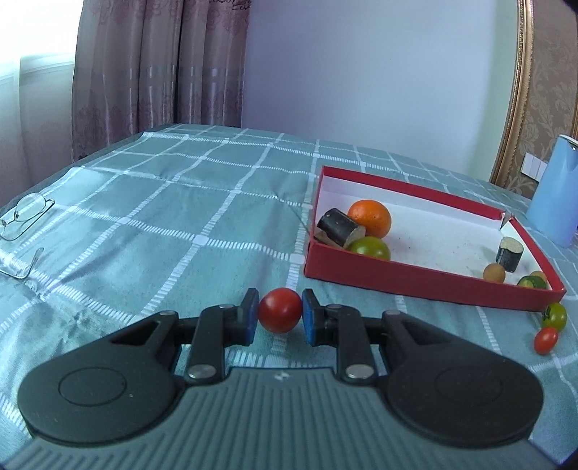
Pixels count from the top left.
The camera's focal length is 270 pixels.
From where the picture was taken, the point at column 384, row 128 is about 40.6 in away.
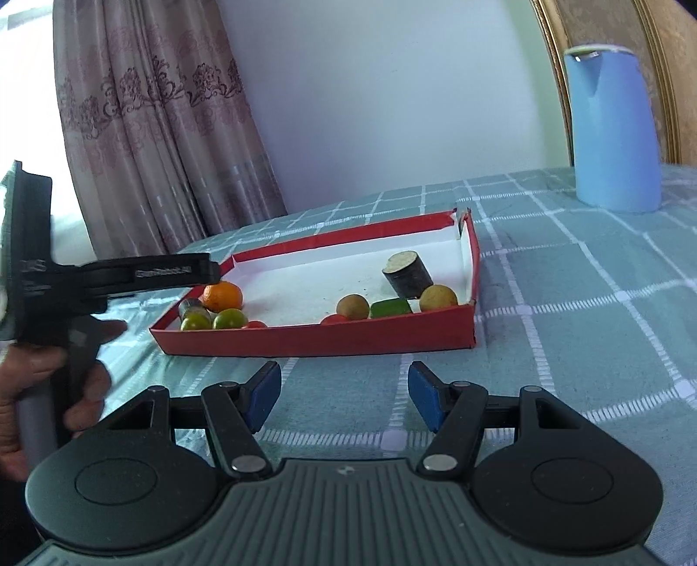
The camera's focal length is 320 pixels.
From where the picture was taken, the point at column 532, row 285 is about 9.4 in away.
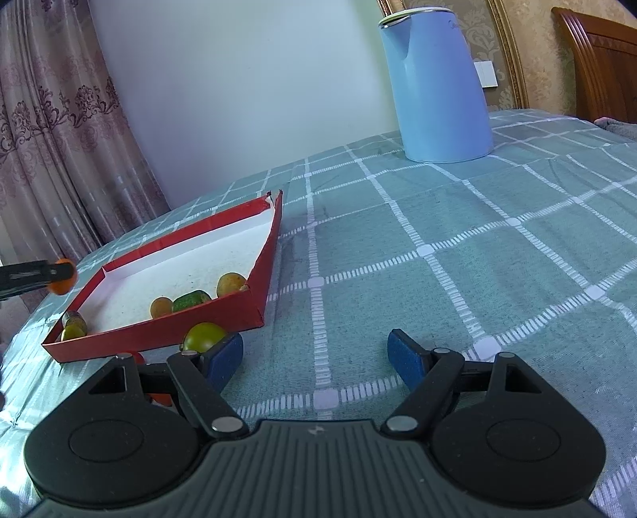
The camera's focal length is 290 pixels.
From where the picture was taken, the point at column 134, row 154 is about 46.0 in away.
